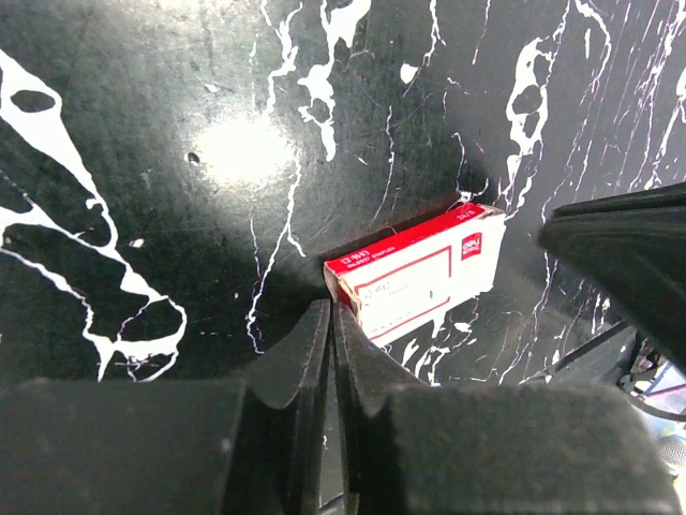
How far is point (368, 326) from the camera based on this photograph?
115 mm

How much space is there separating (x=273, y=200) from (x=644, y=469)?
0.106 m

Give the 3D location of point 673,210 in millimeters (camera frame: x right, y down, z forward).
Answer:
(114, -17, 139)

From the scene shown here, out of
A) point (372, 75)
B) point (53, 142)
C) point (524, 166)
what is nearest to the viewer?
point (53, 142)

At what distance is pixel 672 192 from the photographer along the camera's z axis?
14.1cm

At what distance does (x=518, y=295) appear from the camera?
0.222m

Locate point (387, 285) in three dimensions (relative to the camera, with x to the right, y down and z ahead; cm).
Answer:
(1.8, 0.9, 14.5)

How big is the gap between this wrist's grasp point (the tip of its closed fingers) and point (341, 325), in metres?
0.026

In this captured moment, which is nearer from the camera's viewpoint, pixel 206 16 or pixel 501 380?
pixel 206 16

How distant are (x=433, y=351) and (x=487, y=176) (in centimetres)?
8.5

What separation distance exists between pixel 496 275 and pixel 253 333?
12.4cm

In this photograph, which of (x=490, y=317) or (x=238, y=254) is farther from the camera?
(x=490, y=317)

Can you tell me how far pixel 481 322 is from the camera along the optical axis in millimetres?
214

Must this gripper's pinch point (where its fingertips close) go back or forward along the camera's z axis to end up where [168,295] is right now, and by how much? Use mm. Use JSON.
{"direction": "back", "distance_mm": 31}

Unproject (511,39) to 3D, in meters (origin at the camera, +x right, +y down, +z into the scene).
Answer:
(0.061, -0.076, 0.143)

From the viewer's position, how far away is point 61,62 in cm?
8.4

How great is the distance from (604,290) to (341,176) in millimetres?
109

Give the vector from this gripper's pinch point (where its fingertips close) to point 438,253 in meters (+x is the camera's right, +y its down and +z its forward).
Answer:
(0.040, -0.021, 0.003)

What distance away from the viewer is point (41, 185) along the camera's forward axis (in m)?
0.091

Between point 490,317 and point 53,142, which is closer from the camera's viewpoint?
point 53,142

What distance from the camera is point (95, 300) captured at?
0.354 feet

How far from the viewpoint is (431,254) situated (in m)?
0.151

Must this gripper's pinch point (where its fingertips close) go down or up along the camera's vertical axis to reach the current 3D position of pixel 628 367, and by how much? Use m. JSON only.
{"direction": "down", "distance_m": 0.082}

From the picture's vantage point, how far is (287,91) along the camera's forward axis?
0.111m

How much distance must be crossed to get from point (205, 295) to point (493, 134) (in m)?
0.120

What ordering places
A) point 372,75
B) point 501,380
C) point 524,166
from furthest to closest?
point 501,380
point 524,166
point 372,75
